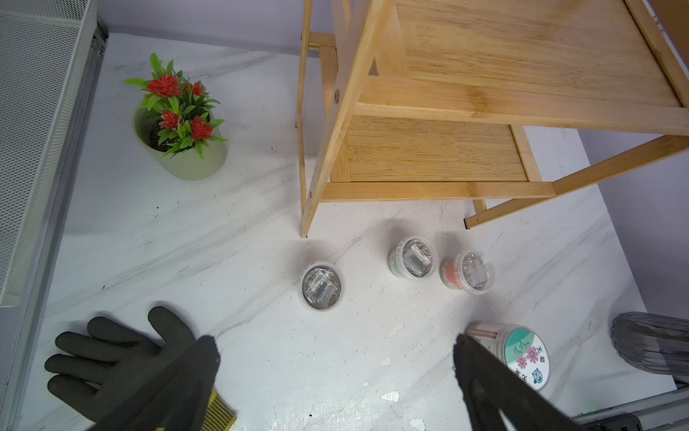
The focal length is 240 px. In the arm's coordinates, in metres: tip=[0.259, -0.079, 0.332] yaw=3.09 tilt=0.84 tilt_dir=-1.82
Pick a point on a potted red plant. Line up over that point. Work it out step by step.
Potted red plant: at (175, 124)
Going straight down, the gripper lands at: (296, 318)
Offset right in the image ≈ -0.173 m
Offset up in the image ≈ 0.222 m
Image right, in the arm's axes = (cos(yaw), sin(yaw)) = (cos(3.09), sin(3.09)) = (-0.999, 0.052)
Image up, in the arm's axes = (-sin(yaw), cos(yaw)) = (-0.052, -0.999)
Move = offset right · image right + offset up · image up = -0.173 · (-0.999, 0.052) + 0.222 · (-0.052, -0.999) = (0.161, -0.231) m
New position = tip + move = (0.259, -0.079) + (0.161, -0.231) = (0.420, -0.310) m
Distance to move = √(0.161² + (-0.231)²) = 0.282 m
Already lined up (within 0.02 m)? 0.282 ≥ 0.02, so no
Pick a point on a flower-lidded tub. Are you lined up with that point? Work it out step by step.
Flower-lidded tub: at (515, 344)
Going straight down, the gripper lands at: (296, 318)
Offset right in the image ≈ 0.318 m
Offset up in the image ≈ -0.036 m
Image right, in the arm's axes = (cos(yaw), sin(yaw)) = (cos(3.09), sin(3.09)) = (-0.999, 0.052)
Image up, in the arm's axes = (-sin(yaw), cos(yaw)) = (-0.052, -0.999)
Move = offset right · image right + offset up · image up = 0.318 · (-0.999, 0.052) + (-0.036) · (-0.052, -0.999) = (-0.316, 0.052) m
New position = tip + move = (0.259, -0.079) + (-0.316, 0.052) = (-0.057, -0.027) m
Distance to move = √((-0.316)² + 0.052²) = 0.320 m
Lined up (within 0.02 m)? 0.320 ≥ 0.02, so no
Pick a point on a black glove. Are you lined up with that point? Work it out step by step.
Black glove: at (118, 360)
Going straight down, the gripper lands at: (296, 318)
Offset right in the image ≈ -0.224 m
Offset up in the image ≈ -0.044 m
Image right, in the arm's axes = (cos(yaw), sin(yaw)) = (cos(3.09), sin(3.09)) = (-0.999, 0.052)
Image up, in the arm's axes = (-sin(yaw), cos(yaw)) = (-0.052, -0.999)
Move = offset right · image right + offset up · image up = -0.224 · (-0.999, 0.052) + (-0.044) · (-0.052, -0.999) = (0.226, 0.032) m
New position = tip + move = (0.259, -0.079) + (0.226, 0.032) = (0.485, -0.047) m
Distance to move = √(0.226² + 0.032²) = 0.228 m
Lined up (within 0.02 m)? 0.228 ≥ 0.02, so no
